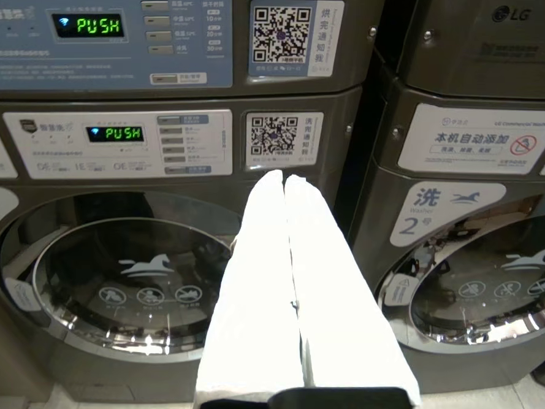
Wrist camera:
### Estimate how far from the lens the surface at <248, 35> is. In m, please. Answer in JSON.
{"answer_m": 0.447}

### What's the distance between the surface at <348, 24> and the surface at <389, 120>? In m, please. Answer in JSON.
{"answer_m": 0.171}

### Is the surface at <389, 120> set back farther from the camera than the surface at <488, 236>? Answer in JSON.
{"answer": false}

